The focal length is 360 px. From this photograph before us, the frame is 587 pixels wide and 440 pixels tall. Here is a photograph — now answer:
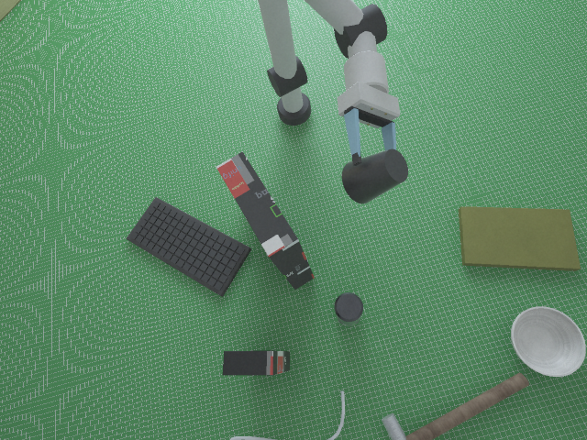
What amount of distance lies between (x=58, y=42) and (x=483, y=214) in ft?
4.656

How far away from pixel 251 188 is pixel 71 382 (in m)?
0.648

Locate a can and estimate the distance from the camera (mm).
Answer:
(348, 309), 656 mm

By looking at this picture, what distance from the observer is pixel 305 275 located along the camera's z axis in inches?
29.73

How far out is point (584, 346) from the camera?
66.5cm

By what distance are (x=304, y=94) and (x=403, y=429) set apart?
2.646 feet

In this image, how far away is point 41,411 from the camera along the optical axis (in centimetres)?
80.0

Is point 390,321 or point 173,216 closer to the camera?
point 390,321

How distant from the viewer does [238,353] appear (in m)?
0.605

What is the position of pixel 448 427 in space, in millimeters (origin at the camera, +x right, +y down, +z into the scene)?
(288, 384, 665)

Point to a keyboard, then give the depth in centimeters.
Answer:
(189, 246), 87.1 centimeters

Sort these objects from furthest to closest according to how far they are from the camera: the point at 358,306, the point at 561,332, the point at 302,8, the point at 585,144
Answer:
the point at 302,8 → the point at 585,144 → the point at 561,332 → the point at 358,306

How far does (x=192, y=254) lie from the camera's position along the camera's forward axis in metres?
0.863

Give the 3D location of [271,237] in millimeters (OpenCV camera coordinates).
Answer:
(-33, 27, 547)

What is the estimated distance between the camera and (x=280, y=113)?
95.0 centimetres

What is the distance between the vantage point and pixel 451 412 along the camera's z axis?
676 mm

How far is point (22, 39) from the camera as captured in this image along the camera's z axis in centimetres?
124.9

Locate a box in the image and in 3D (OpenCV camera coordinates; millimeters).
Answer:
(266, 220), at (-42, 1, 558)

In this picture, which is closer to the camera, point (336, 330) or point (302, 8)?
point (336, 330)

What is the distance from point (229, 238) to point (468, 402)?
1.968 ft
